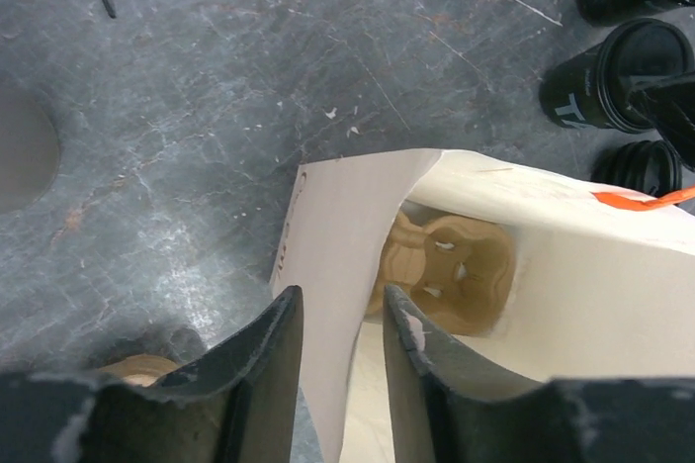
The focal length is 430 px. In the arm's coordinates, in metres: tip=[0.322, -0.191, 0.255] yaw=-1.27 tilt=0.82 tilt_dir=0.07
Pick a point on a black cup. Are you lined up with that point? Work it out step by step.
Black cup: at (644, 53)
Going straight down, the gripper lands at: (279, 235)
Error right in the image ≈ 0.280 m
Error up in the image ≈ 0.147 m
Image right, in the arm's axes = (cos(yaw), sin(yaw)) = (cos(-1.27), sin(-1.27)) = (0.296, -0.955)
Image up, in the arm's axes = (-sin(yaw), cos(yaw)) = (0.955, 0.296)
Move = error right × image right + error up × image up = 0.280 × (0.296, -0.955) + 0.147 × (0.955, 0.296) = (0.223, -0.224) m
Target = tip + move = (0.322, -0.191) + (0.223, -0.224) = (0.545, -0.415) m
Length of the move = √(0.223² + (-0.224)²) = 0.316 m
Lined up (within 0.02 m)? 0.316 ≥ 0.02, so no
